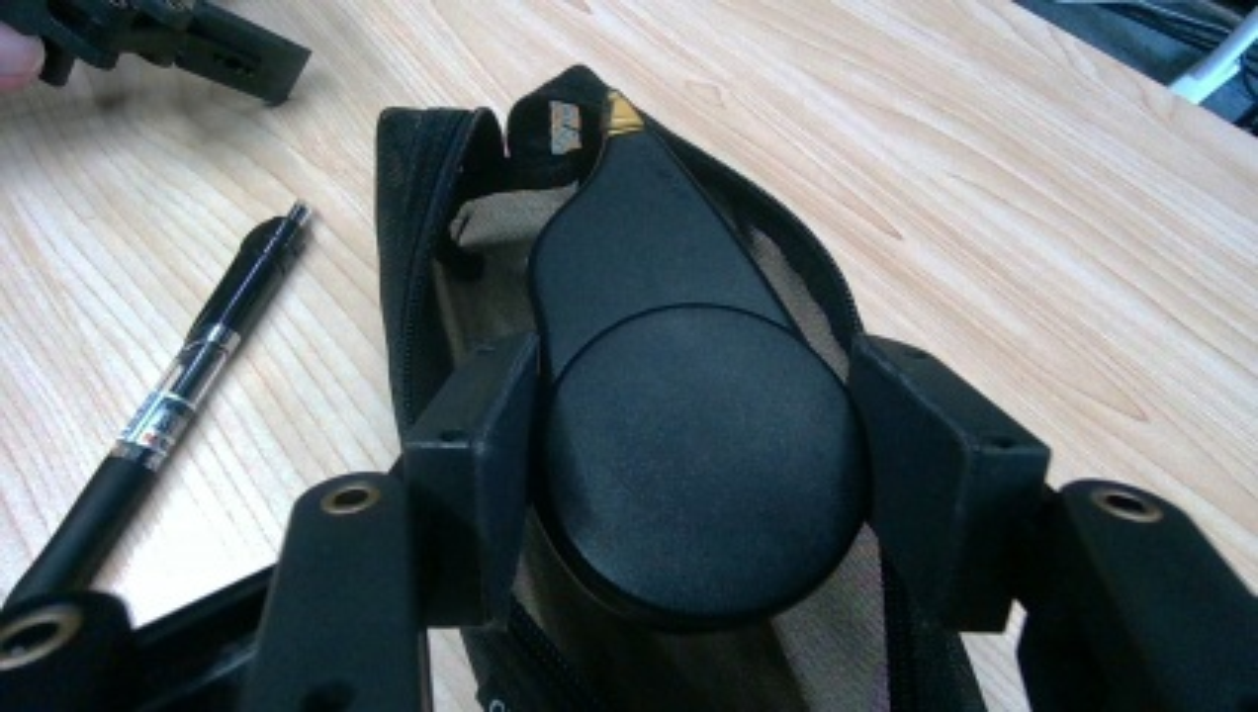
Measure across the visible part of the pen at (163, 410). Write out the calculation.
Real size ≈ 1.2 cm
Endpoints: (146, 399), (185, 425)
Apparent size = √((185 − 146)² + (425 − 399)²) = 47 px
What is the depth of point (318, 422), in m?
0.183
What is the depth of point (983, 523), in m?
0.072
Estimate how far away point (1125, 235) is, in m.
0.253
